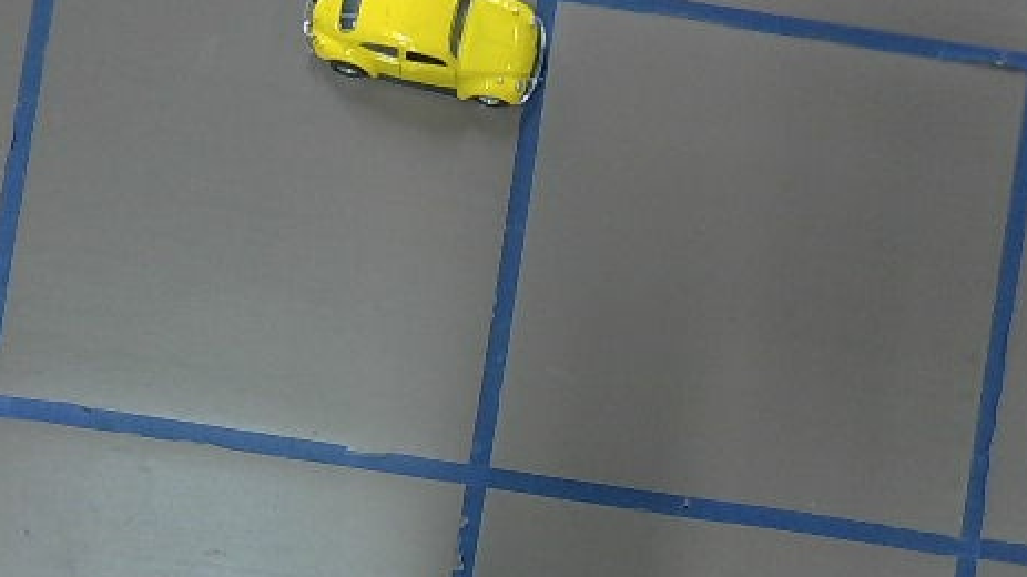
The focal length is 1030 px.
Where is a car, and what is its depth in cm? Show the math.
Location: (373, 23)
Edges: (306, 9), (545, 59)
Span in the image = √((545 − 306)² + (59 − 9)²) = 244 px
True span ≈ 11.4 cm
Distance = focal length × true span ÷ span in the image = 1030 × 11.4 ÷ 244 = 48.1 cm
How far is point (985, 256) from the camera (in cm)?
50.3
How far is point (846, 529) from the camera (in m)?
0.499
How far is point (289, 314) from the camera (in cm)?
49.6
